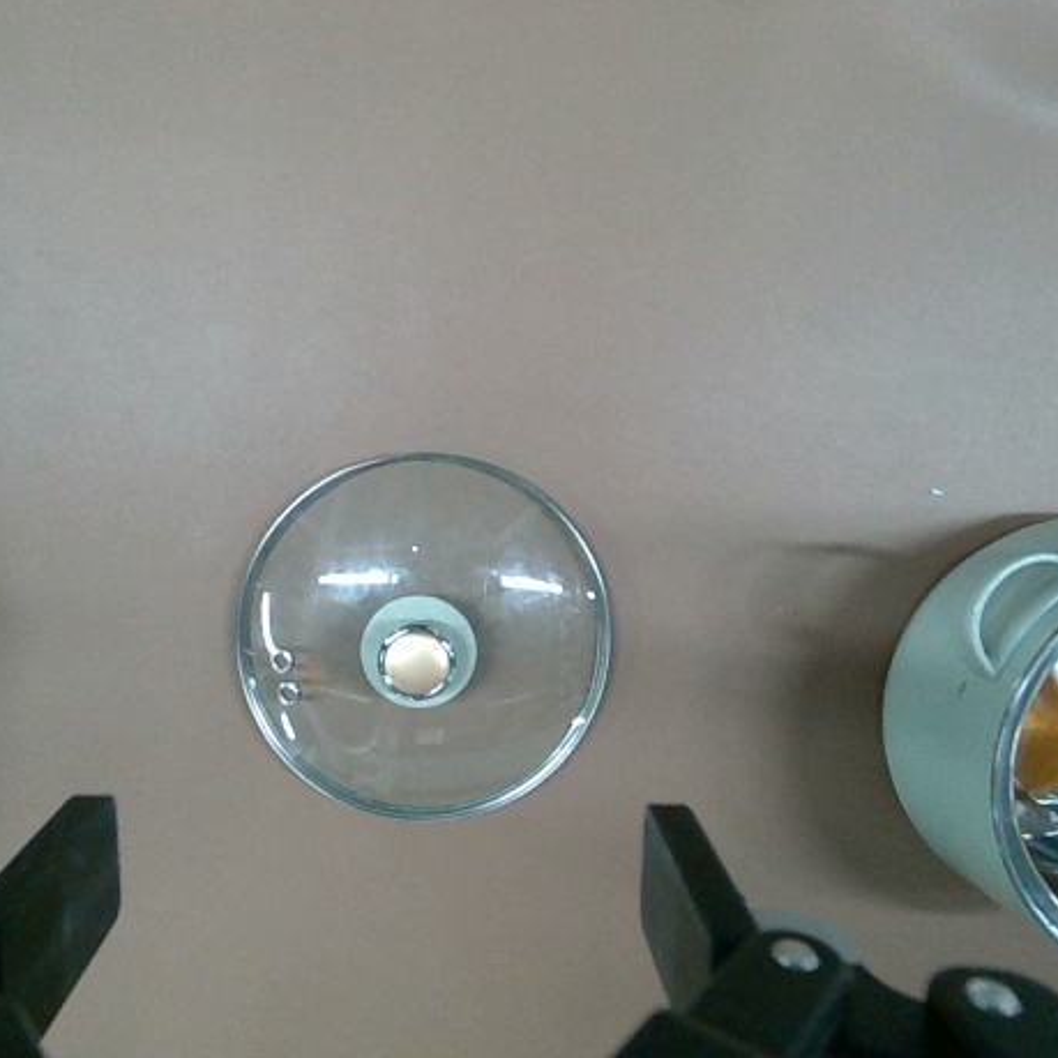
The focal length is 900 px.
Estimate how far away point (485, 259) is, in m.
0.567
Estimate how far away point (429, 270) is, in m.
0.568
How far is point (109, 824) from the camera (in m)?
0.149
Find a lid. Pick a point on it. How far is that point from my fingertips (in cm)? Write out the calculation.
Where the fingertips would meet: at (382, 852), depth: about 16.4 cm
Lid: at (422, 621), depth: about 54.6 cm
Ahead = object depth - fingertip depth = 54.6 - 16.4 = 38.2 cm
Right of the fingertips: about 0.1 cm
Down from the fingertips: about 0.3 cm
Total distance = sqrt(ahead^2 + right^2 + down^2) = sqrt(38.2^2 + 0.1^2 + 0.3^2) = 38.2 cm
